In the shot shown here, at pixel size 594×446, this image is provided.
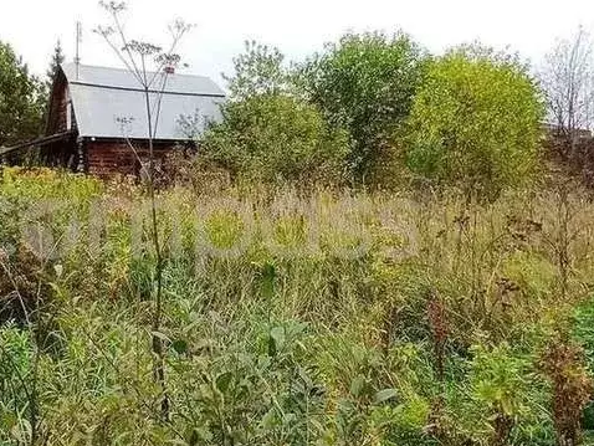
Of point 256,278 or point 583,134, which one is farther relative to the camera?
point 583,134

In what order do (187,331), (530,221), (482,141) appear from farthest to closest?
(482,141) → (530,221) → (187,331)

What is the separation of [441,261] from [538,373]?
192cm

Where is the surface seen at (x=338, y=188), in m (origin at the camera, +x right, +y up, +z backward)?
(0.54, 0.50, -8.51)

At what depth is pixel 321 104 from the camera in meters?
20.0

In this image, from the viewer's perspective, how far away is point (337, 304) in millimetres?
4201

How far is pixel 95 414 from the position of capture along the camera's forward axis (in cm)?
177

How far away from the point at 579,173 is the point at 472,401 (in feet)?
30.4

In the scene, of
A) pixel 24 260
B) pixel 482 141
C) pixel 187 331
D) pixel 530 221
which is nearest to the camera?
pixel 187 331

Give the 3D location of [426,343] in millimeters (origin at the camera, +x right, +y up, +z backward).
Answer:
(764, -739, -3767)

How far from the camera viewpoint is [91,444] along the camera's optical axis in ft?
5.09

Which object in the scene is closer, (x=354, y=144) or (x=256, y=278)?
(x=256, y=278)

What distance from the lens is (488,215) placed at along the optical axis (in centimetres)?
580

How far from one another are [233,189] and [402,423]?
5.19 m

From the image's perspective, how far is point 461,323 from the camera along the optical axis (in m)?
4.11

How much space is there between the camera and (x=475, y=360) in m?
2.81

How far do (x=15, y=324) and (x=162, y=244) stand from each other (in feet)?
4.41

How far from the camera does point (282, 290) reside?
426cm

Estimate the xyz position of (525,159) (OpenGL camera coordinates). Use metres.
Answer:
(5.11, 1.48, -14.51)

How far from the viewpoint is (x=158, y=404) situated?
1.65 metres

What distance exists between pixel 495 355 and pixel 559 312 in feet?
3.36

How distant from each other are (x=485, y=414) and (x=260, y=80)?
1810cm

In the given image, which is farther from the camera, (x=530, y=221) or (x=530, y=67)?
(x=530, y=67)
